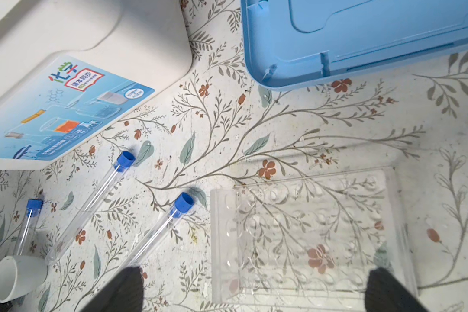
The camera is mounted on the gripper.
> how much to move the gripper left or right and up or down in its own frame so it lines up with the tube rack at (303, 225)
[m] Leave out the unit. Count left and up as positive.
(-0.040, -0.083)
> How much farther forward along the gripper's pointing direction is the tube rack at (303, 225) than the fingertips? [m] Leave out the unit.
0.104
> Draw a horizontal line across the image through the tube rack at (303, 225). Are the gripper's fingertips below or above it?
below
